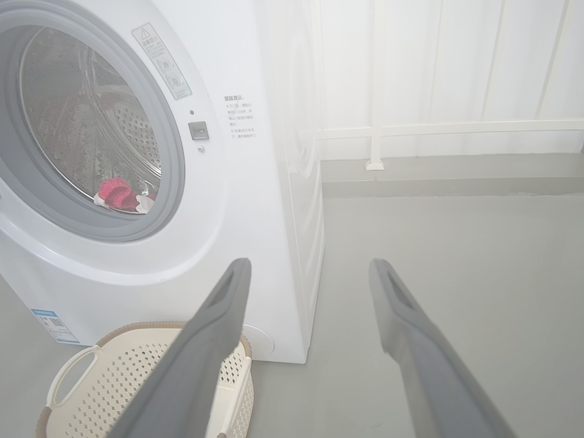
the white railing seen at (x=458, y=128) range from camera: 119.8 centimeters.
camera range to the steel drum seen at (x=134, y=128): 83.5 centimeters.
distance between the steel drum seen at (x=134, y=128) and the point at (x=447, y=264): 94.3 centimeters.
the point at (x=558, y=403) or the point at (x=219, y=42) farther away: The point at (x=558, y=403).
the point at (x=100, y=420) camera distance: 49.8 centimeters.
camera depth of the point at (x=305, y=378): 57.4 centimeters.
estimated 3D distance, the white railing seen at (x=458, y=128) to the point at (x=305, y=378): 112.3 centimeters.
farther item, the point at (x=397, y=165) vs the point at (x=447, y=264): The point at (x=397, y=165).
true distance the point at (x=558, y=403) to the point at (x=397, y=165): 103.0 centimeters.
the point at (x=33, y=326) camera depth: 79.2 centimeters.
